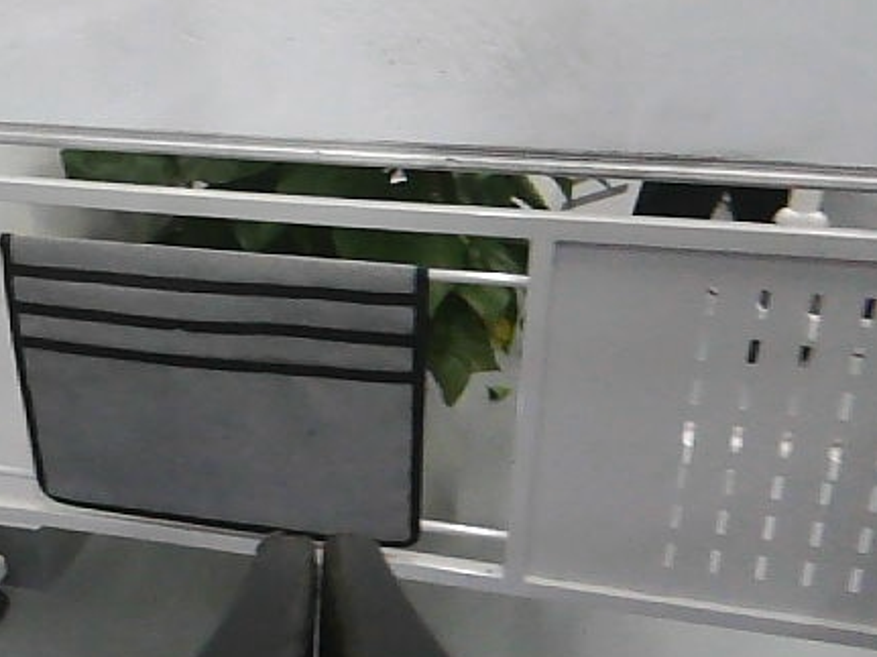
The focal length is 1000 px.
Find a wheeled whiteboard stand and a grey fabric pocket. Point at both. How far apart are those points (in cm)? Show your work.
Wheeled whiteboard stand: pixel (737, 381), depth ≈ 83.6 cm
Grey fabric pocket: pixel (312, 344), depth ≈ 90.1 cm
Offset across the image ≈ 35.4 cm
Depth offset = 90.1 - 83.6 = 6.5 cm
Total distance = √(offset across the image² + depth offset²) = √(35.4² + 6.5²) = 36.0 cm
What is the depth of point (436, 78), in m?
0.79
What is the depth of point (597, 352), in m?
0.85
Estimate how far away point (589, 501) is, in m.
0.92
